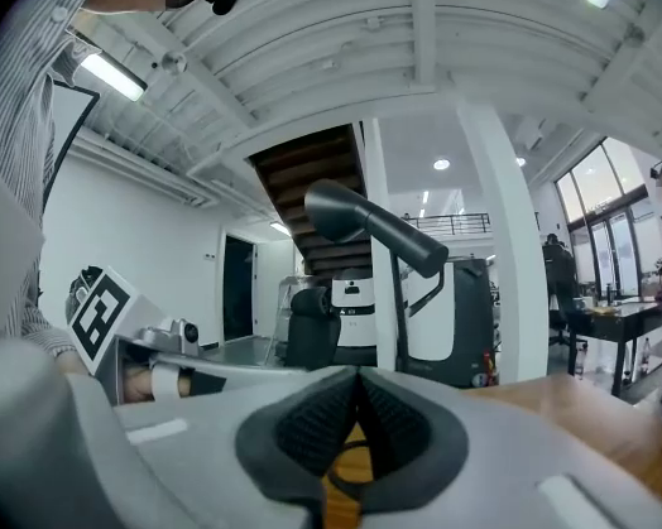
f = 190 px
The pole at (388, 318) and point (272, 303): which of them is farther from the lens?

Point (272, 303) is further away.

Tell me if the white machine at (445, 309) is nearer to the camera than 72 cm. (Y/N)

N.

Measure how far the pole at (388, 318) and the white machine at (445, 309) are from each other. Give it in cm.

Straight line: 47.7 cm.

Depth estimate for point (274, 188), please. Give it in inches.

Close to 96.2 in.

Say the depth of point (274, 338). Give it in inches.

Depth: 91.9 in.

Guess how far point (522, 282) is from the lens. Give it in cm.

Estimated at 73.1 cm.

